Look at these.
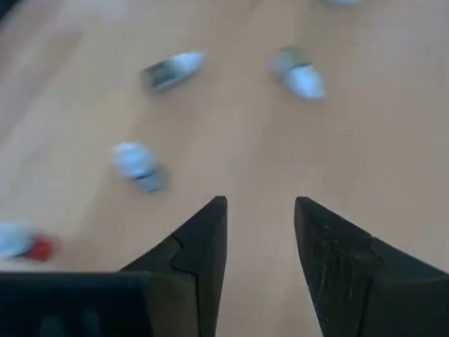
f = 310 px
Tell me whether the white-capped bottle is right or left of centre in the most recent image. Right.
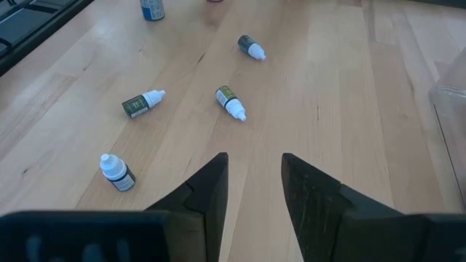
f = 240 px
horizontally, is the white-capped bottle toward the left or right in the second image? Left.
